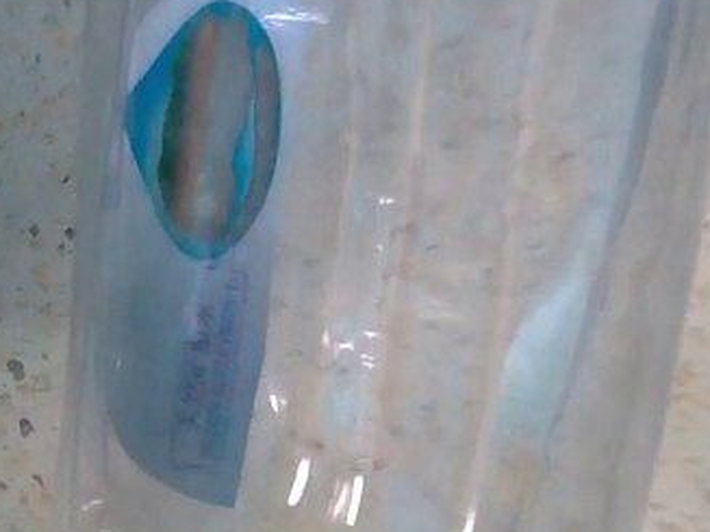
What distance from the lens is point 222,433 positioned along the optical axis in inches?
6.74

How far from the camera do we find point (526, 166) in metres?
0.197

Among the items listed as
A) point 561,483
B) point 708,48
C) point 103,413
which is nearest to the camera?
point 103,413

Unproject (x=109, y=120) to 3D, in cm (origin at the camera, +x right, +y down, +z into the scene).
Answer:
(-5.1, -3.0, 17.5)

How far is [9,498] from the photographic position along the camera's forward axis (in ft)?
0.520

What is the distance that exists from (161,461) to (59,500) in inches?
0.85

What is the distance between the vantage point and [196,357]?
6.77 inches

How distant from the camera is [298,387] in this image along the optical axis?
0.177 m

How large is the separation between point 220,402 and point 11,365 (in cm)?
4.3

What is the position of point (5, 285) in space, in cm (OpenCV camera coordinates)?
(-7.0, 0.4, 16.4)

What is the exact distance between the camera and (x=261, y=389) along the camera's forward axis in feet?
0.573

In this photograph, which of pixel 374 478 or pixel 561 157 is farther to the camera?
pixel 561 157

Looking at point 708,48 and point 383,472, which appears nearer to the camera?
point 383,472

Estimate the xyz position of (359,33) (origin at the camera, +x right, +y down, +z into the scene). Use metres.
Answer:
(0.001, -0.051, 0.190)

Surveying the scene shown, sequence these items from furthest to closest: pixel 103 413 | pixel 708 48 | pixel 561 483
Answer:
1. pixel 708 48
2. pixel 561 483
3. pixel 103 413

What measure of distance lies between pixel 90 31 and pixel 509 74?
0.306 feet

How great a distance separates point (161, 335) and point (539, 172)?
9.2 cm

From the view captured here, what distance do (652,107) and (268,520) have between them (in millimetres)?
130

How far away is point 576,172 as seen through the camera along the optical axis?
0.200 meters

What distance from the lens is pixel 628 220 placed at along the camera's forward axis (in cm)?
20.2

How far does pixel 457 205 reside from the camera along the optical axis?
0.627 feet

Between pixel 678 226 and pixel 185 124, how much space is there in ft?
0.379

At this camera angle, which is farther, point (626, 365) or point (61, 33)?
point (626, 365)
